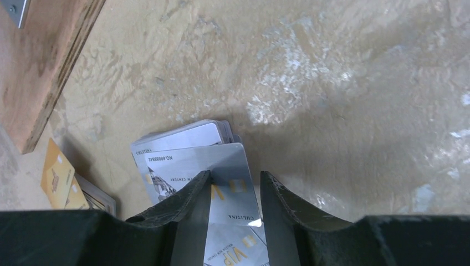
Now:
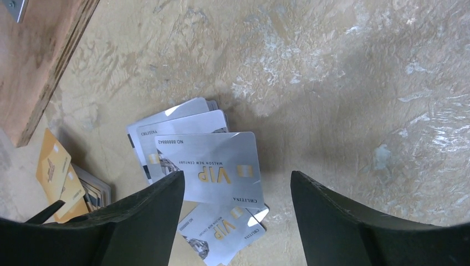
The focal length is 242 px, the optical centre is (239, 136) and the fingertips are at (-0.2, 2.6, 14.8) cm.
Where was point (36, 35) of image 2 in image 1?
[38, 42]
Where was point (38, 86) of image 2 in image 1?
[41, 95]
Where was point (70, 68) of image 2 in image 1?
[73, 77]
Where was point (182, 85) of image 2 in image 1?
[191, 101]
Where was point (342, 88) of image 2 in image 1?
[378, 117]
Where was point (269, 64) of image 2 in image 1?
[290, 84]
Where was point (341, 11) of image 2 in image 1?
[382, 27]
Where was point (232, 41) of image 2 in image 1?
[248, 56]
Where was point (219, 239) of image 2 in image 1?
[228, 265]
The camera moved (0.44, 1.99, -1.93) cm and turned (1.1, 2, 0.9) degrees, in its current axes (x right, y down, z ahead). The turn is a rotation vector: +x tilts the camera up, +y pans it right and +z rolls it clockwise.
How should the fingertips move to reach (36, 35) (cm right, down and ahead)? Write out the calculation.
In image 1: (38, 42)
Lens distortion: small
Without the rotation = (38, 42) rotated by (-1.1, -2, -0.9) degrees = (23, 48)
Parallax in x = 23 - 36 = -13 px
Pixels from centre = 23 - 239 = -216 px
Depth = (focal length * move right - pixels from centre * move ahead) / parallax = (242 * 0.44 - (-216) * (-1.93)) / (-13) = (106.48 - 416.88) / (-13) = -310.4 / (-13) = 23.9 cm
Right of the camera ~ -20.4 cm
Down from the camera ~ -10.1 cm
Offset = (right, down, depth) - fingertips = (-20.4, -10.1, 23.9) - (-0.2, 2.6, 14.8) = (-20.2, -12.7, 9.1) cm
Between the fingers? no
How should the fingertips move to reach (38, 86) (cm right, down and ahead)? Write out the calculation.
In image 1: (41, 95)
Lens distortion: small
Without the rotation = (41, 95) rotated by (-1.1, -2, -0.9) degrees = (26, 102)
Parallax in y = 102 - 86 = 16 px
Pixels from centre = 102 - 136 = -34 px
Depth = (focal length * move down - pixels from centre * move ahead) / parallax = (242 * 1.99 - (-34) * (-1.93)) / 16 = (481.58 - 65.62) / 16 = 415.96 / 16 = 26.0 cm
Right of the camera ~ -22.0 cm
Down from the camera ~ -5.4 cm
Offset = (right, down, depth) - fingertips = (-22.0, -5.4, 26.0) - (-0.2, 2.6, 14.8) = (-21.8, -8.0, 11.2) cm
Between the fingers? no
